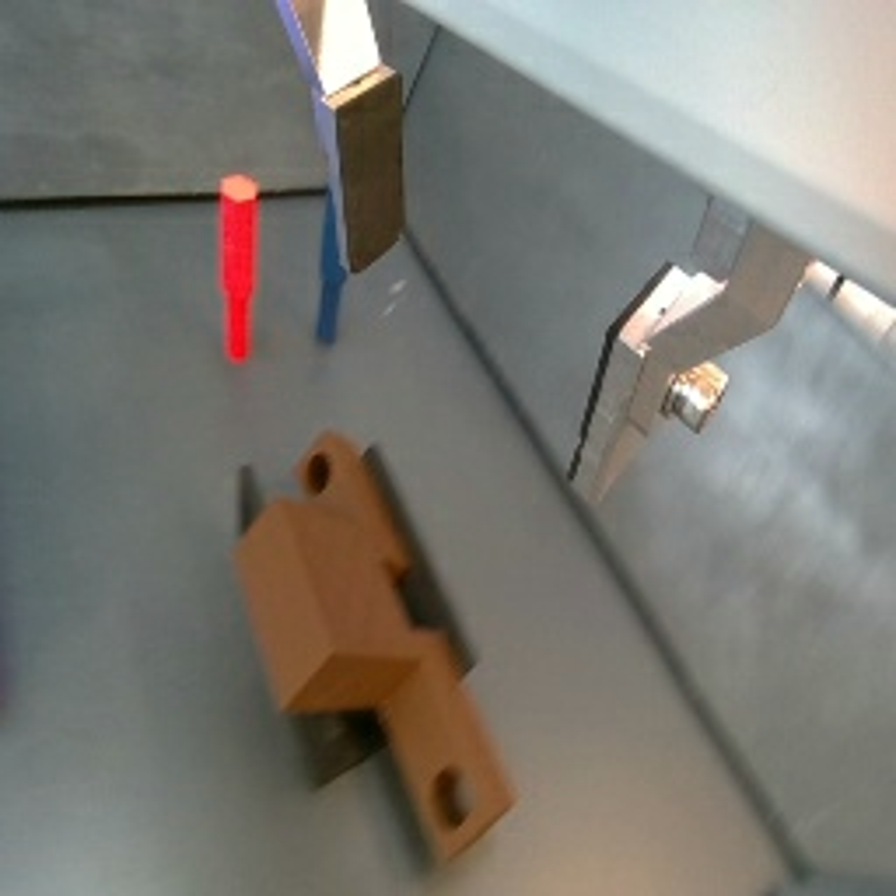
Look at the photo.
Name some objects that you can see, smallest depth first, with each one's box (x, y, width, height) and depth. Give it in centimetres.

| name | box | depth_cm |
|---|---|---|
| brown plastic block | [234, 434, 280, 427] | 22.4 |
| red plastic peg | [220, 175, 39, 189] | 32.8 |

